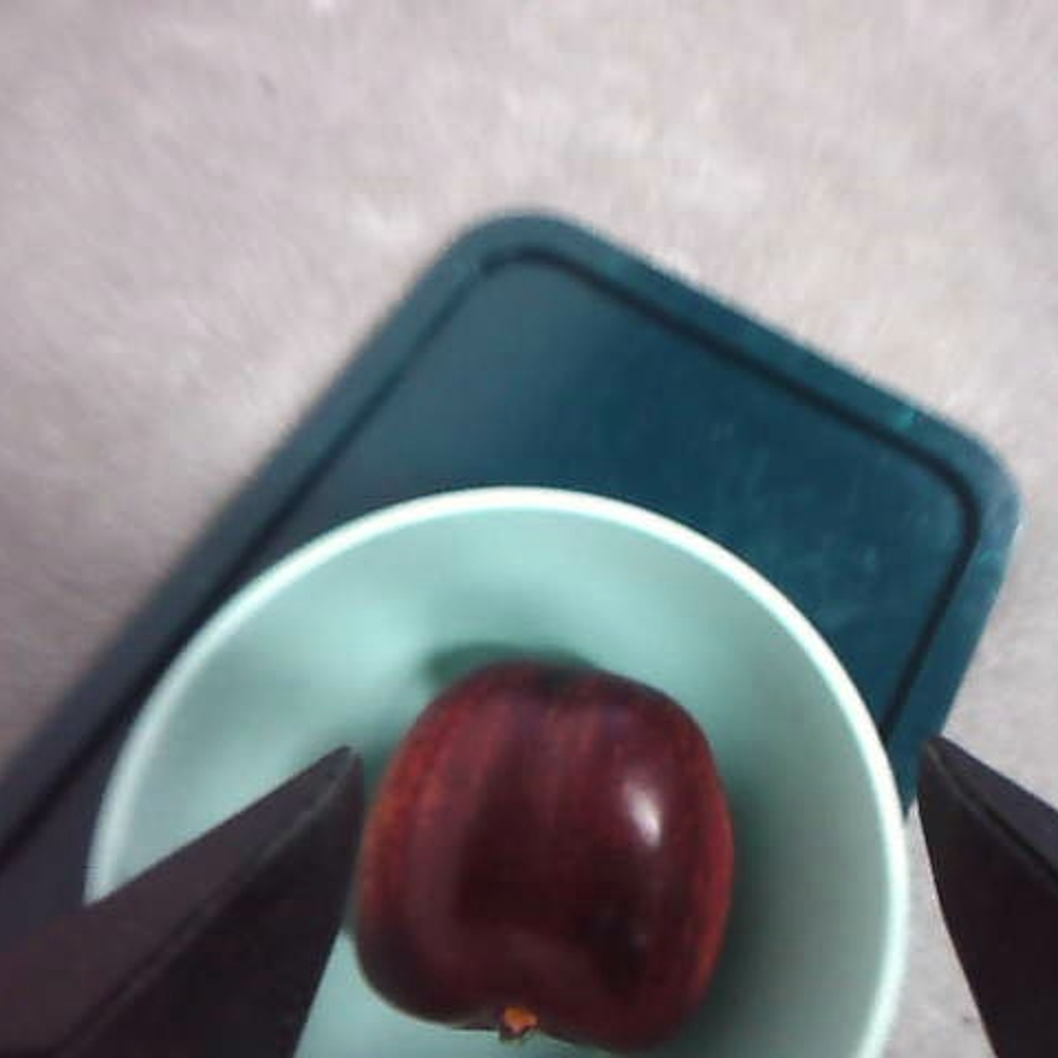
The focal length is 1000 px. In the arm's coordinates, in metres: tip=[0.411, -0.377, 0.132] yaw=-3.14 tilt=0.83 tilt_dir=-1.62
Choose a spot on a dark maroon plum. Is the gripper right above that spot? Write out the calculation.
Dark maroon plum: pixel (545, 854)
Going straight down, the gripper lands at: (636, 837)
Offset right in the picture ≈ -0.015 m
Offset up in the picture ≈ -0.002 m
Picture right, in the arm's axes = (cos(yaw), sin(yaw)) = (cos(-3.14), sin(-3.14)) = (-1.000, -0.002)
Picture up, in the arm's axes = (-sin(yaw), cos(yaw)) = (0.002, -1.000)
Move = offset right × picture right + offset up × picture up = -0.015 × (-1.000, -0.002) + (-0.002) × (0.002, -1.000) = (0.015, 0.002) m
Goal = tip + move = (0.411, -0.377) + (0.015, 0.002) = (0.426, -0.375) m
Distance to move = √(0.015² + 0.002²) = 0.015 m
Lined up (within 0.02 m)? 0.015 < 0.02, so yes
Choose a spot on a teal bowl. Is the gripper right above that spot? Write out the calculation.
Teal bowl: pixel (805, 728)
Going straight down, the gripper lands at: (636, 837)
Offset right in the picture ≈ 0.031 m
Offset up in the picture ≈ 0.022 m
Picture right, in the arm's axes = (cos(yaw), sin(yaw)) = (cos(-3.14), sin(-3.14)) = (-1.000, -0.002)
Picture up, in the arm's axes = (-sin(yaw), cos(yaw)) = (0.002, -1.000)
Move = offset right × picture right + offset up × picture up = 0.031 × (-1.000, -0.002) + 0.022 × (0.002, -1.000) = (-0.031, -0.022) m
Goal = tip + move = (0.411, -0.377) + (-0.031, -0.022) = (0.380, -0.399) m
Distance to move = √((-0.031)² + (-0.022)²) = 0.038 m
Lined up (within 0.02 m)? 0.038 ≥ 0.02, so no
